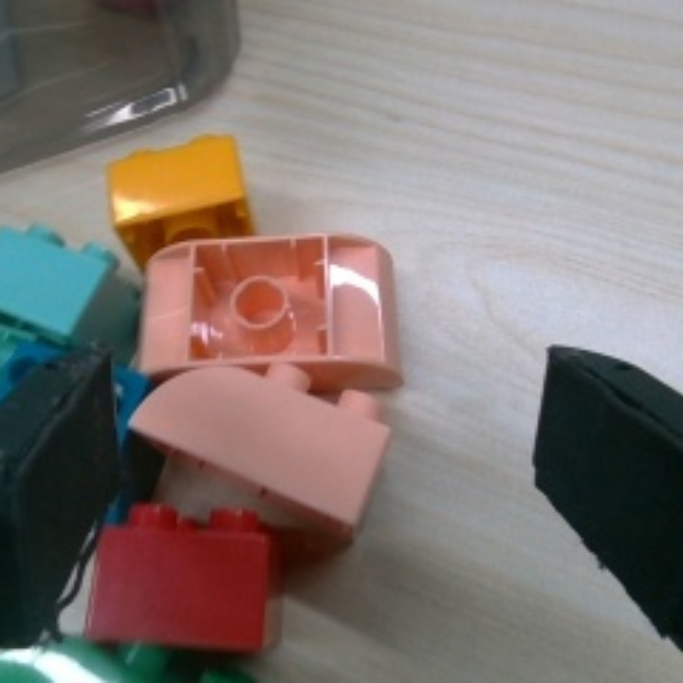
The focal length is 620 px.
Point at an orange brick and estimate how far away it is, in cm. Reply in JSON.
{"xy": [177, 192], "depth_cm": 14.3}
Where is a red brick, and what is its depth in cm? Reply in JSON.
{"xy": [186, 579], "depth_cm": 11.0}
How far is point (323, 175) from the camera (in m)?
0.178
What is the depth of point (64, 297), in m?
0.135
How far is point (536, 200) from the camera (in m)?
0.167
